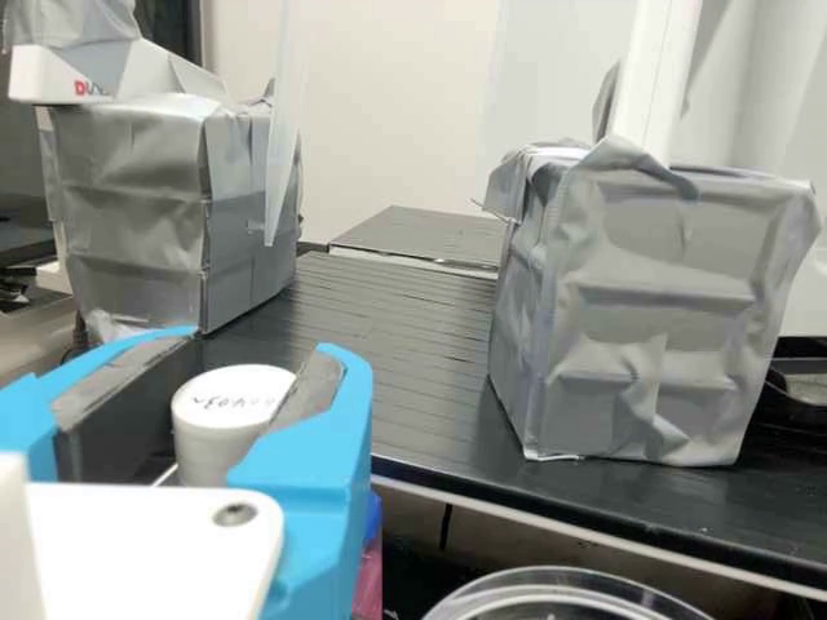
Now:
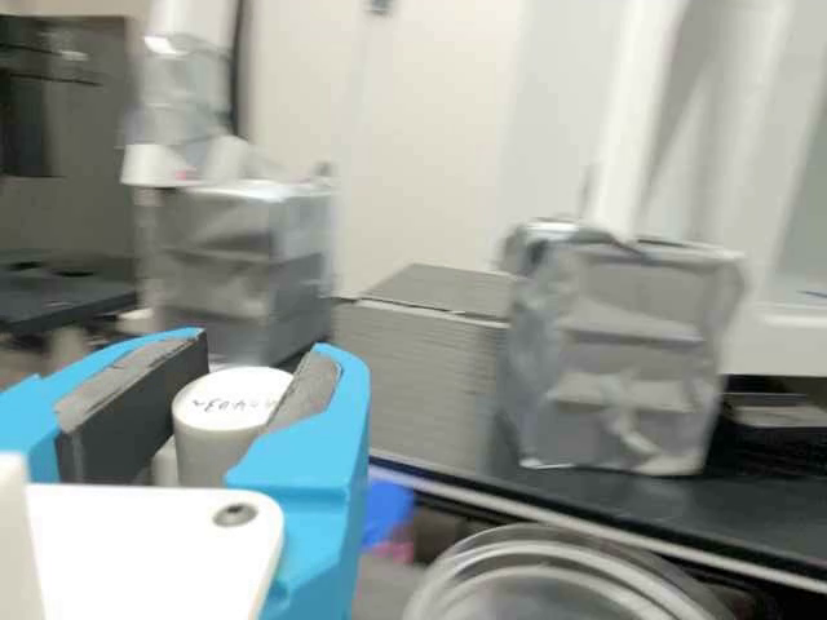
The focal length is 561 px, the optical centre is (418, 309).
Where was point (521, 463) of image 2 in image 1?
[517, 453]
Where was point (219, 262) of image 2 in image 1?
[138, 202]
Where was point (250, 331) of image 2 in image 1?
[181, 287]
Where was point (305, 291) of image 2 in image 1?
[249, 237]
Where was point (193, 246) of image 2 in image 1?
[102, 180]
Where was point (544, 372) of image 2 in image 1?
[548, 342]
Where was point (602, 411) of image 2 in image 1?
[622, 390]
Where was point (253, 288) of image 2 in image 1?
[184, 234]
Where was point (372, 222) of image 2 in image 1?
[351, 162]
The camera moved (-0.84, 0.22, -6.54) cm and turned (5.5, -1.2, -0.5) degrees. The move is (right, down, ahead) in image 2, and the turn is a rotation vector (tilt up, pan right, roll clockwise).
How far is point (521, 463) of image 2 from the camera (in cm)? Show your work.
Match in image 1: (517, 453)
Lens distortion: small
With the camera's turn undone = (517, 453) rotated by (-5.5, 1.2, 0.5) degrees = (531, 514)
Shift in y = 514 − 463 = 51 px
Pixels from centre = 514 − 309 = 205 px
Depth = (focal length × move down − pixels from centre × move ahead) / shift = (561 × 0.22 − 205 × (-6.54)) / 51 = (123.42 − (-1340.7)) / 51 = 1464.12 / 51 = 28.7 cm
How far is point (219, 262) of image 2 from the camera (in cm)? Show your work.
Match in image 1: (138, 202)
Lens distortion: small
With the camera's turn undone = (138, 202) rotated by (-5.5, 1.2, 0.5) degrees = (157, 255)
Shift in x = 157 − 219 = -62 px
Pixels from centre = 157 − 418 = -261 px
Depth = (focal length × move right − pixels from centre × move ahead) / shift = (561 × (-0.84) − (-261) × (-6.54)) / (-62) = (-471.24 − 1706.94) / (-62) = -2178.18 / (-62) = 35.1 cm
